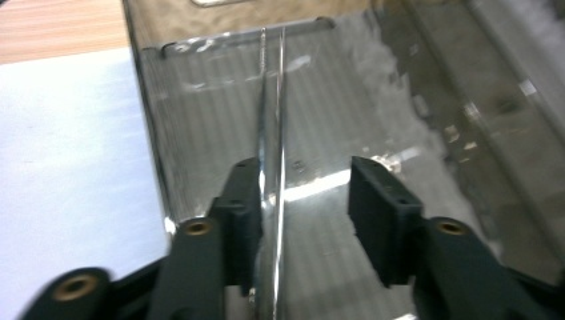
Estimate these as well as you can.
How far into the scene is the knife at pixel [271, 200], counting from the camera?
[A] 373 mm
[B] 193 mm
[B]
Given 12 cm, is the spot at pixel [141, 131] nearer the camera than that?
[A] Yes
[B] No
[B]
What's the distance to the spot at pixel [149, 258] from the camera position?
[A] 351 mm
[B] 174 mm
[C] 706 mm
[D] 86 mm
[B]
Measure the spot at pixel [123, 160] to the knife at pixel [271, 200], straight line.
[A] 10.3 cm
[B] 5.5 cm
[A]
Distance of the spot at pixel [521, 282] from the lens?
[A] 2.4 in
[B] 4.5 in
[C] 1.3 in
[A]
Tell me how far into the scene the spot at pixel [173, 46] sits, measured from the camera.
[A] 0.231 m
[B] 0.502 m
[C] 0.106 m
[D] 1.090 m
[A]
